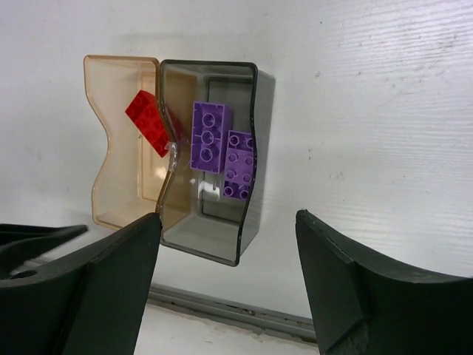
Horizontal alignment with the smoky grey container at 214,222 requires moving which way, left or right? Pretty sure it's left.
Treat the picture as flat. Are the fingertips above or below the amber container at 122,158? In the picture, the fingertips are below the amber container at 122,158.
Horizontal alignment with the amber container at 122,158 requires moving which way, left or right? Pretty sure it's left.
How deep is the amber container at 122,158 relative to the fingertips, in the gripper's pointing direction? Something like 13.9cm.
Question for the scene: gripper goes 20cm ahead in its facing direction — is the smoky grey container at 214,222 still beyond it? No.
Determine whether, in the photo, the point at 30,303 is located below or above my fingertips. In the photo, the point at 30,303 is below the fingertips.
